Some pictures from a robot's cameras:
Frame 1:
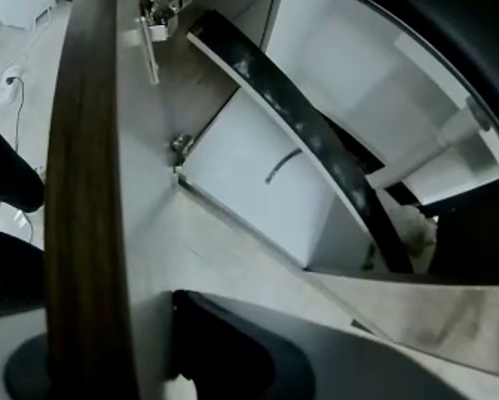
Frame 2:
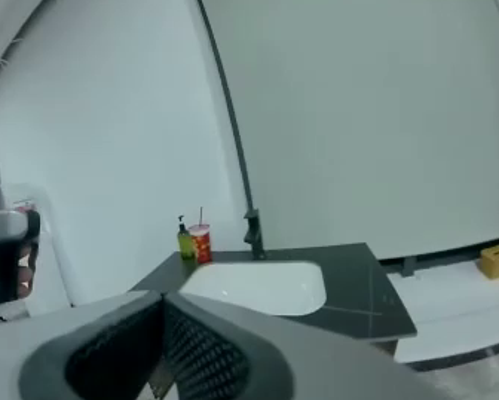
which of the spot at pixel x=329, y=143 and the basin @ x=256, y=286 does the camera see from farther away the spot at pixel x=329, y=143
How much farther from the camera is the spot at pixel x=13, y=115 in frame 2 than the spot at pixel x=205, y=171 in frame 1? 25.0 inches
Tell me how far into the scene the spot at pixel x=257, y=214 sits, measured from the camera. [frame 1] 20.5 inches
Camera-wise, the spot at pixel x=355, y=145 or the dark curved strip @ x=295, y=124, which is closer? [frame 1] the dark curved strip @ x=295, y=124
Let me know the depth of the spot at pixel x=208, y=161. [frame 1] 20.2 inches
